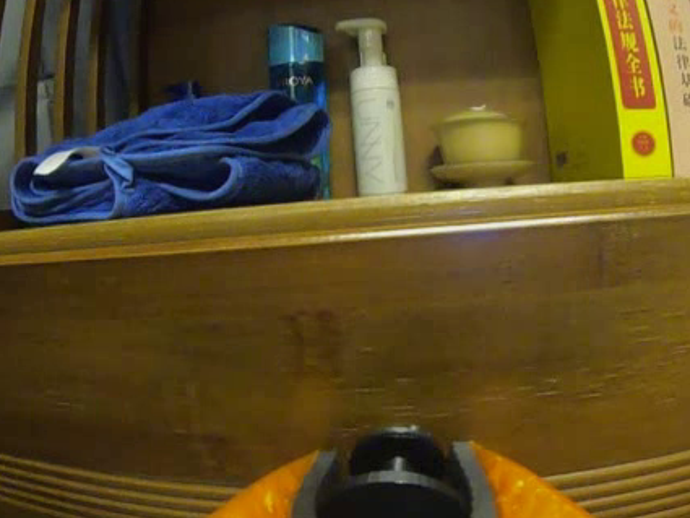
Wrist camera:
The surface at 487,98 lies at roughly 19.4 inches from the camera.
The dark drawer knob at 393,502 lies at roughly 4.3 inches from the camera.
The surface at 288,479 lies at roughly 5.1 inches from the camera.
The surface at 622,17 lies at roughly 12.2 inches from the camera.
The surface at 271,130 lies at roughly 12.7 inches from the camera.
